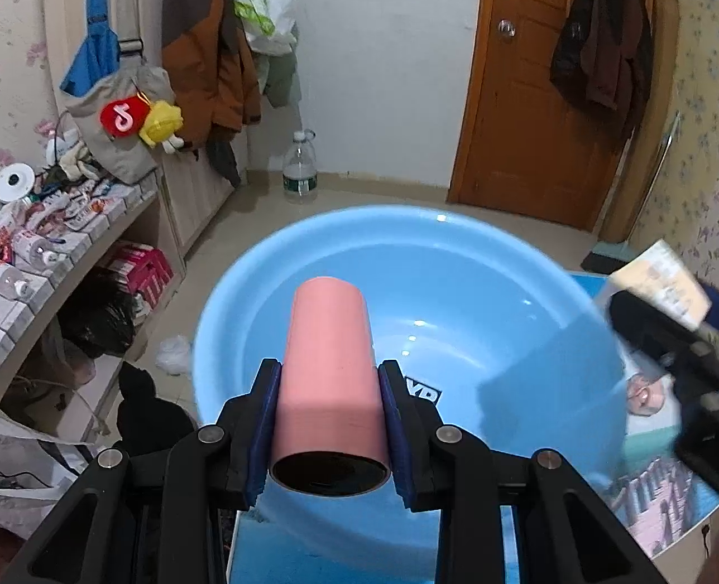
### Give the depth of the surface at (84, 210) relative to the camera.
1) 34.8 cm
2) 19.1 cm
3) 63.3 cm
3

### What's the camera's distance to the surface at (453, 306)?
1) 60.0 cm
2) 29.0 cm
2

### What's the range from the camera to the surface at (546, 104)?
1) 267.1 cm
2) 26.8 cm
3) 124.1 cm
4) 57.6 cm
3

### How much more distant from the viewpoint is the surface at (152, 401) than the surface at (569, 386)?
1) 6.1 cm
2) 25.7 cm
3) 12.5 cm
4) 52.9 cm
4

